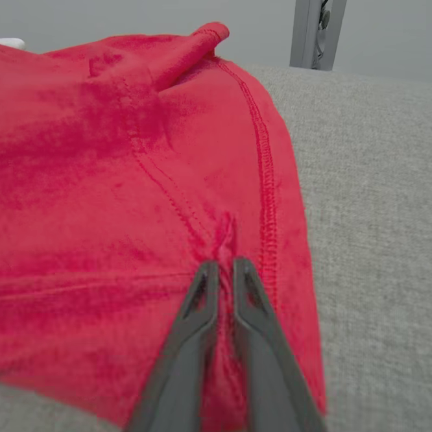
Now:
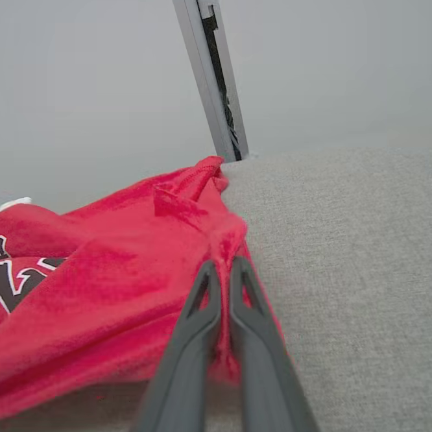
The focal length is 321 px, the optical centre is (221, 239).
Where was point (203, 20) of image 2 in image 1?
out of view
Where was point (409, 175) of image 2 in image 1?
out of view
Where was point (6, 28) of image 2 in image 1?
out of view
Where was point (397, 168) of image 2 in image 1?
out of view
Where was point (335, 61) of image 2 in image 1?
out of view
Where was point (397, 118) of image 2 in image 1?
out of view
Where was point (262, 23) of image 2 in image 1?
out of view
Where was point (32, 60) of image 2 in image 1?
out of view
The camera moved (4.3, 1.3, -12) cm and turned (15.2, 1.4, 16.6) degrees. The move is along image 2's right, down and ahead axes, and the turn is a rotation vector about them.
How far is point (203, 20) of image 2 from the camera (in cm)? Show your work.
Same point in image 1: out of view, so can't triangulate
Depth: about 52.7 cm
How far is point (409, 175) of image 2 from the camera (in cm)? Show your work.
Same point in image 1: out of view, so can't triangulate
Depth: about 25.3 cm
